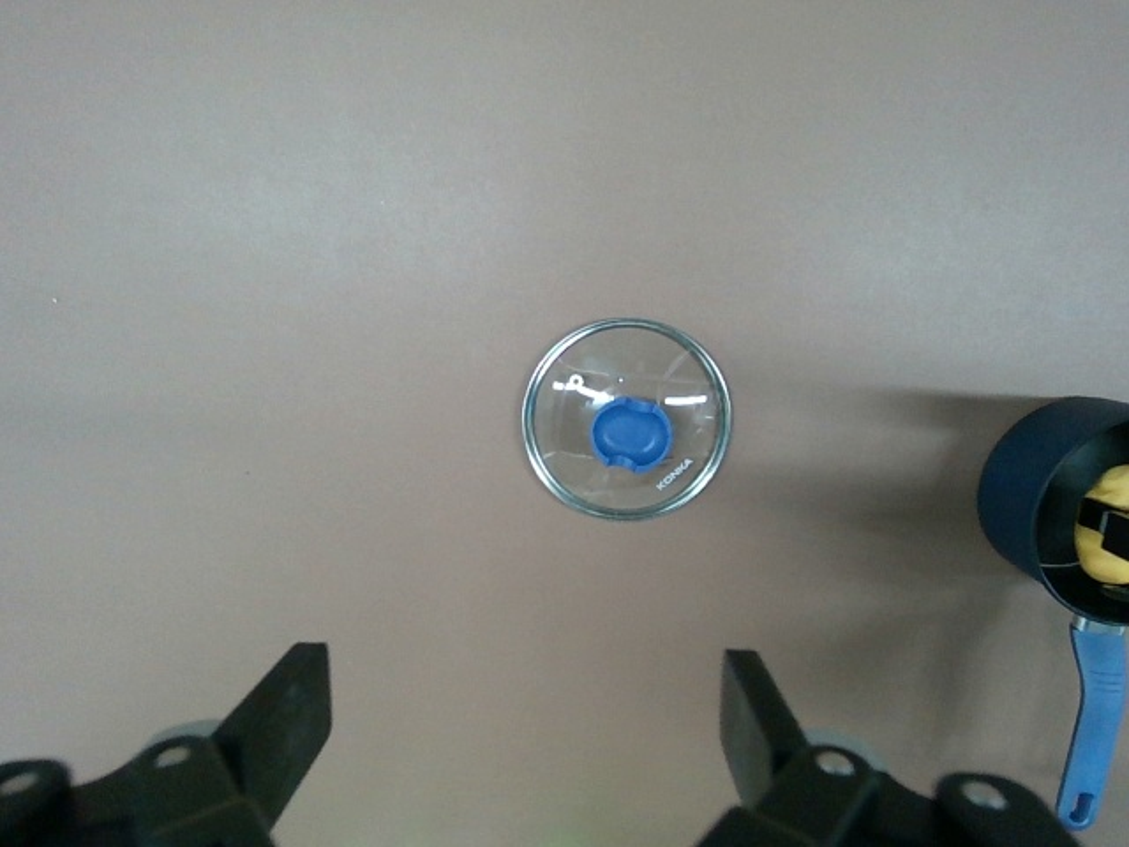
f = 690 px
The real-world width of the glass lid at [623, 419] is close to 6.8 inches.
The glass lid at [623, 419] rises 2.4 inches from the work surface.
